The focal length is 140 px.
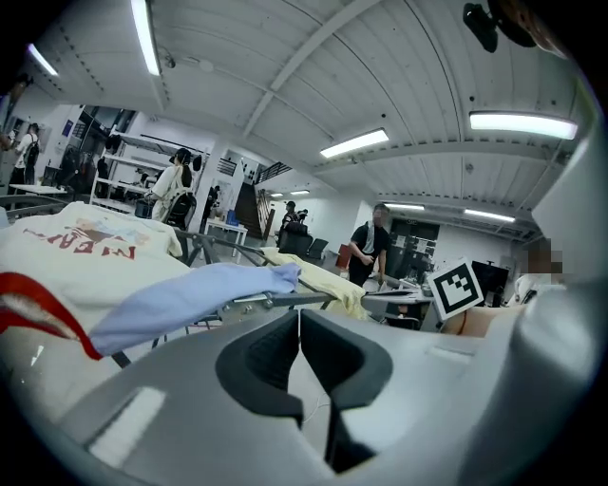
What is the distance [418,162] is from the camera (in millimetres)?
2030

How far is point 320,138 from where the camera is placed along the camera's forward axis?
2.43m

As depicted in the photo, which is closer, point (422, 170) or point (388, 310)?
point (388, 310)

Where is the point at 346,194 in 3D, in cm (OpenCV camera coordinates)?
(149.9, -144.9, 431.4)

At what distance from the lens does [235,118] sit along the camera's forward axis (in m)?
2.25

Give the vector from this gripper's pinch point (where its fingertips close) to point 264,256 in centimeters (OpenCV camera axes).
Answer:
(-17.5, 3.0, 56.8)

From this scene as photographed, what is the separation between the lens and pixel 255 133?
2.74 meters

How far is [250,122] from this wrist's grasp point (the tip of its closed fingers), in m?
3.09

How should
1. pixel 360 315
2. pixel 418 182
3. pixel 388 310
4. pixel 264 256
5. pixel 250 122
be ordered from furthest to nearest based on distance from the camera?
1. pixel 418 182
2. pixel 250 122
3. pixel 264 256
4. pixel 360 315
5. pixel 388 310

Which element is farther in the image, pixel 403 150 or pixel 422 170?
pixel 422 170

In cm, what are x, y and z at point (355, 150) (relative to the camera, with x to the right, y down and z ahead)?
(112.3, -177.0, 246.2)

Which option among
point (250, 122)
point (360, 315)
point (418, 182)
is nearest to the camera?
point (360, 315)

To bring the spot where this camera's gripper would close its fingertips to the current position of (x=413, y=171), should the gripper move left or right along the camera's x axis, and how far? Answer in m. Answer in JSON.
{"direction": "right", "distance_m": 2.363}

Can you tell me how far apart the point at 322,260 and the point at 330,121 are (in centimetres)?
346.8

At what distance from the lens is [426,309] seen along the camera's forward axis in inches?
6.52

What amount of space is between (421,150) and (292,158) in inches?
112.54

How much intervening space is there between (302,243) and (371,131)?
1753 millimetres

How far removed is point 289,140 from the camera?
9.092 feet

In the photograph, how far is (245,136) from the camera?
2576 millimetres

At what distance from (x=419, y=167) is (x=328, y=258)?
3.06 m

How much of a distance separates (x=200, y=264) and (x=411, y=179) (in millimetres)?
4690

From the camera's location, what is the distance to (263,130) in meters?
2.58

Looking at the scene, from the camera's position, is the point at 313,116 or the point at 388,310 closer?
the point at 388,310

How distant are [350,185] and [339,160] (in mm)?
1452

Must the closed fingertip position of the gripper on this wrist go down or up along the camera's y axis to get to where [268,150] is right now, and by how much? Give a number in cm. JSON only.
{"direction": "up", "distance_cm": 219.0}

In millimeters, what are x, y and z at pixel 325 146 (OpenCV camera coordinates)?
(552, -1956, 2675)

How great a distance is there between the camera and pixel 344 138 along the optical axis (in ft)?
7.27
